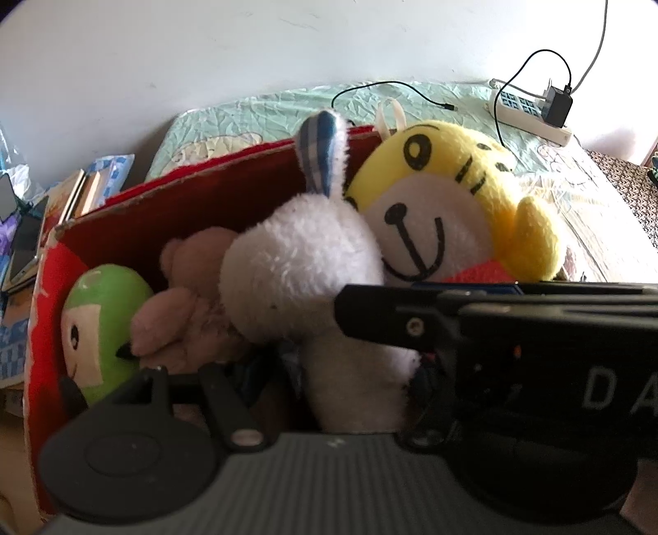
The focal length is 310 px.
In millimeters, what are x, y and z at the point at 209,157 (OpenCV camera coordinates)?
(-179, -159, 376)

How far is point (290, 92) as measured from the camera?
0.476 metres

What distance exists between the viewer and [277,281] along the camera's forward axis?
98 millimetres

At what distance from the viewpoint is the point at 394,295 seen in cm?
8.3

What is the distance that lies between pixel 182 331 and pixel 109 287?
56mm

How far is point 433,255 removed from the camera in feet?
0.435

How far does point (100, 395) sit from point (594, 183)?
63.9 cm

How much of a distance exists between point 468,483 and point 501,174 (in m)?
0.125

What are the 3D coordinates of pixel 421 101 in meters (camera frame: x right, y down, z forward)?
(0.142, -0.298, 0.460)

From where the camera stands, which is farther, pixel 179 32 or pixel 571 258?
pixel 179 32

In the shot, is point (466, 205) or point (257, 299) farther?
point (466, 205)

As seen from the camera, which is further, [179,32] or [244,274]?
[179,32]

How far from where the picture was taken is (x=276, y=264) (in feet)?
0.323

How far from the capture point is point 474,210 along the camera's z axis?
123 mm

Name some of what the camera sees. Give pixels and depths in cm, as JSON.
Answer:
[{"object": "power strip", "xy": [531, 111], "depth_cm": 41.4}, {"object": "white bunny plush", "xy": [296, 264], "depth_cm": 9.9}, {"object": "tan bear", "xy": [185, 296], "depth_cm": 14.4}, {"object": "green doll", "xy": [107, 313], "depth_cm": 12.7}, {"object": "red box", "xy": [206, 198], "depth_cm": 17.8}, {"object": "yellow tiger plush", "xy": [444, 194], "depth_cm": 12.8}]

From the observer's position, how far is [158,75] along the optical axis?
1.267 feet

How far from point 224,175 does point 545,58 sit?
75.1 cm

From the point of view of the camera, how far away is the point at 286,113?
0.433m
